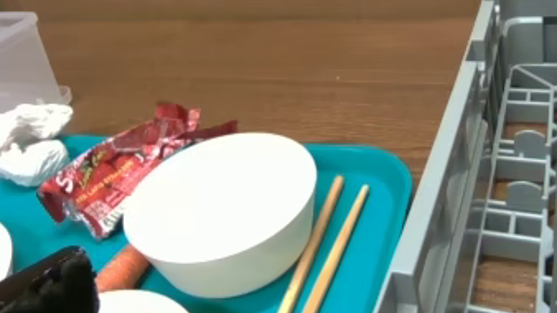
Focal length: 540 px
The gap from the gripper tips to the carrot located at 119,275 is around 0.275 m.
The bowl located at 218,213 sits 0.251 m from the gripper's fingertips.
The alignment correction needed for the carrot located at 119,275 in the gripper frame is 0.138 m to the left and 0.167 m down.
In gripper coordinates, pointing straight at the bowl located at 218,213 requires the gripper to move down.
